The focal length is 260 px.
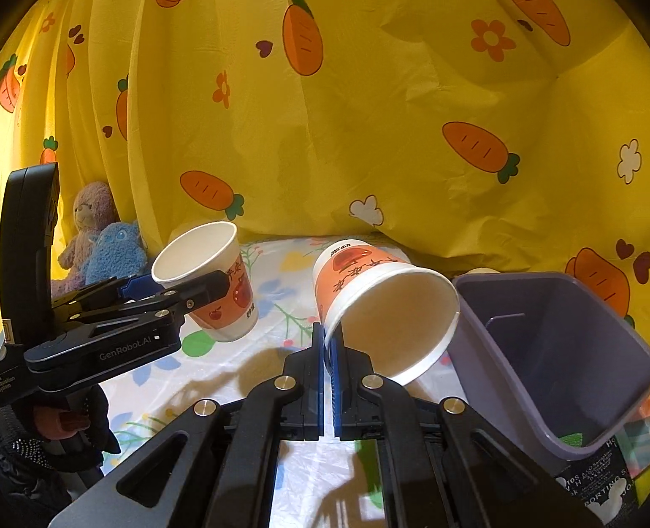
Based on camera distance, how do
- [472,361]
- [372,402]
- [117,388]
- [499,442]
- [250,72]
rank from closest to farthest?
[499,442]
[372,402]
[472,361]
[117,388]
[250,72]

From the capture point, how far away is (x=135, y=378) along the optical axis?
0.848 feet

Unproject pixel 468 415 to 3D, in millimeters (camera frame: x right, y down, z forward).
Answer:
(43, 45, 59)

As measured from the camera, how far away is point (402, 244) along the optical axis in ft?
1.545

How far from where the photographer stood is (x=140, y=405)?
219 millimetres

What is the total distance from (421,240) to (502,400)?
35.7 centimetres

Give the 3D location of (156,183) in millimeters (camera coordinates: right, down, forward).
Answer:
(-344, -166, 433)

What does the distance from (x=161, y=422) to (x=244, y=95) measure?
484mm

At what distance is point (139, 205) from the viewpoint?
17.27 inches

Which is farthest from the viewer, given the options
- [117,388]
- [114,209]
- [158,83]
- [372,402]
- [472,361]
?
[114,209]

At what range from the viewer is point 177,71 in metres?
0.371

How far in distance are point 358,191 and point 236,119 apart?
0.263 metres

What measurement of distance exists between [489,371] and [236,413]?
19.1cm

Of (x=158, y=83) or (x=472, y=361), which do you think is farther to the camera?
(x=158, y=83)

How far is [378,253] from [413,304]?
3.7 centimetres

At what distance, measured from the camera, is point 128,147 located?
370 millimetres

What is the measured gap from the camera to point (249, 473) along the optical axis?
44mm

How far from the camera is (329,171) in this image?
0.384m

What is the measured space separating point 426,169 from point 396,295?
37.1 cm

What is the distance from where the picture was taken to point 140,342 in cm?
8.7

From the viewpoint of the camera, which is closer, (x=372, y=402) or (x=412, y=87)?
(x=372, y=402)

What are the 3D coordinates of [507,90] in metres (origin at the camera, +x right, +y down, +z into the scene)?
(0.323, -0.310, 0.297)

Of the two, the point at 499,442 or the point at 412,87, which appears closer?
the point at 499,442
